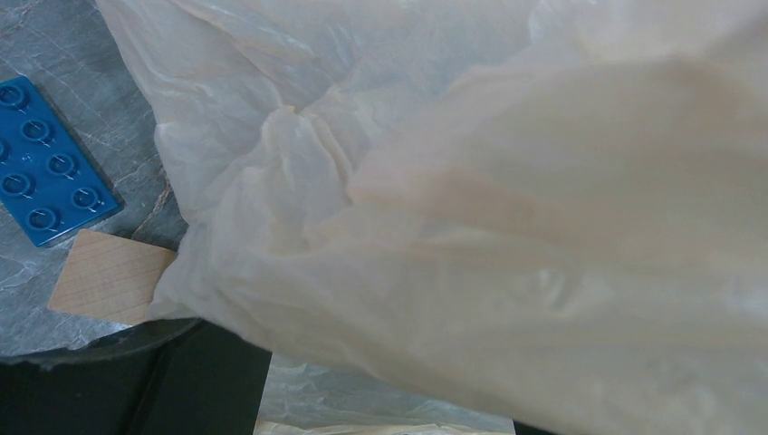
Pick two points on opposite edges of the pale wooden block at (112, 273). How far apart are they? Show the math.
Real size ≈ 3.0 cm
Edges: (101, 319), (122, 237)
Apparent size = √((122 − 101)² + (319 − 237)²) = 85 px
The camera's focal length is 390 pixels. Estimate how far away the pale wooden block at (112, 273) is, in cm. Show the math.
Distance from the camera = focal length × real size / apparent size = 390 × 3.0 / 85 = 13.8 cm
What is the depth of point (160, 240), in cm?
17.6
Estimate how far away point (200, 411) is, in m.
0.082
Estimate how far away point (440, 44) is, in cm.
19.9
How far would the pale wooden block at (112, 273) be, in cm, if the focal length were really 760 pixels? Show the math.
Distance from the camera = focal length × real size / apparent size = 760 × 3.0 / 85 = 26.8 cm
